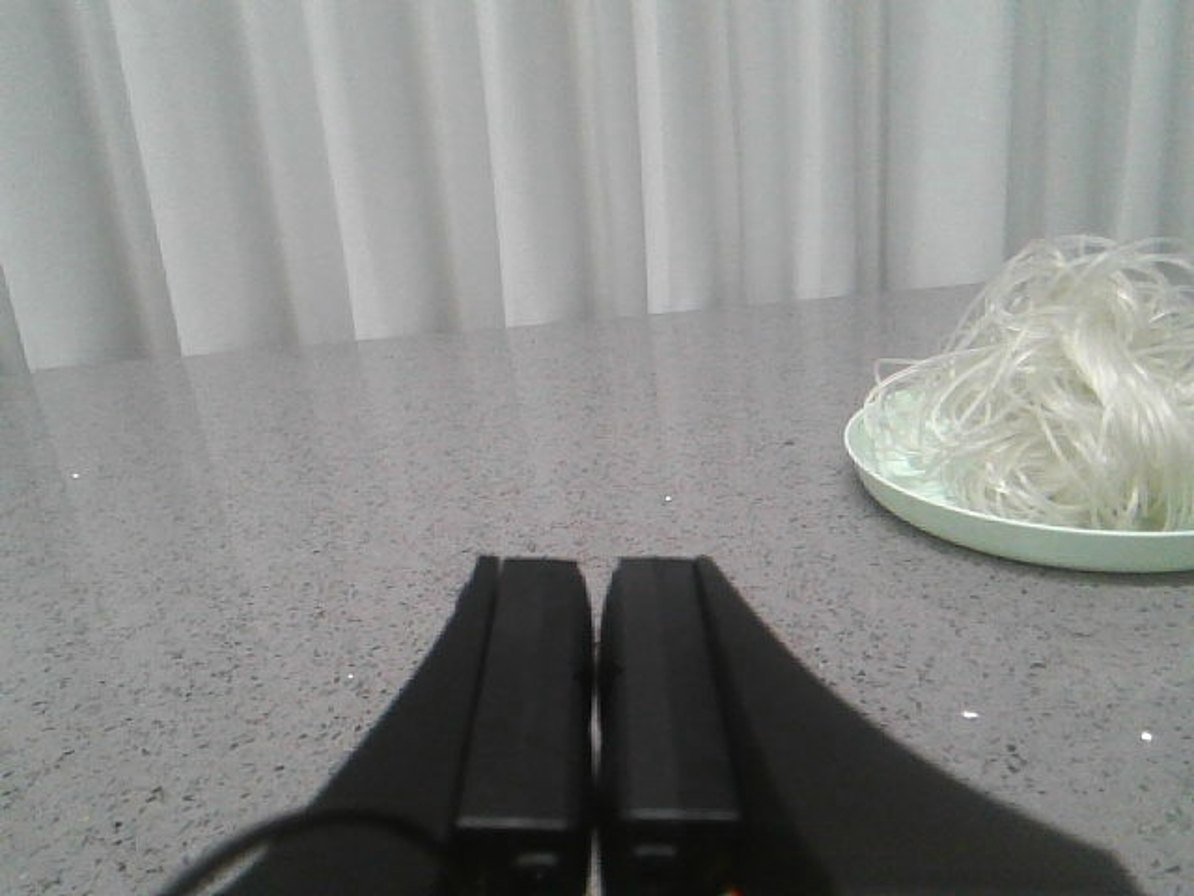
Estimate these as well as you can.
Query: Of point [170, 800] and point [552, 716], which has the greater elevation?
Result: Point [552, 716].
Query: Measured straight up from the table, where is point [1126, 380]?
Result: ~6 cm.
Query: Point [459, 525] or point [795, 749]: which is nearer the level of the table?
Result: Point [459, 525].
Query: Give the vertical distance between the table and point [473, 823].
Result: ~12 cm.
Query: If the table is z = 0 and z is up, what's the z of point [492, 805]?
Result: ~12 cm.
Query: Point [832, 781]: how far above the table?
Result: ~12 cm.
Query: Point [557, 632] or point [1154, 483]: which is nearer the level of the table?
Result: Point [1154, 483].
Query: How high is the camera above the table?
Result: ~17 cm.
